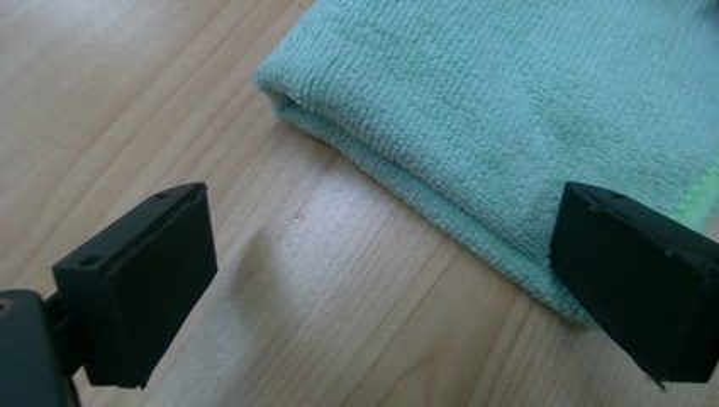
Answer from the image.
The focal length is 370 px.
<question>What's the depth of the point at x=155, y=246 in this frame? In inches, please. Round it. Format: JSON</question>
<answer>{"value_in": 3}</answer>
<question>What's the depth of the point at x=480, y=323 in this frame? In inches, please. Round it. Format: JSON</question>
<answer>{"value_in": 4}</answer>
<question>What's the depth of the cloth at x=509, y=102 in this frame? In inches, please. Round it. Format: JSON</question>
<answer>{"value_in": 4}</answer>
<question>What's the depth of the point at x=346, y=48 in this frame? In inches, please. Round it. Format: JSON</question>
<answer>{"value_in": 4}</answer>
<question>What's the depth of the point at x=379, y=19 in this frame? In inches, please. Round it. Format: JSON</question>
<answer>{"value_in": 4}</answer>
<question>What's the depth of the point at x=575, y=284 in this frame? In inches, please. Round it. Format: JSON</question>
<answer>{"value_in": 3}</answer>
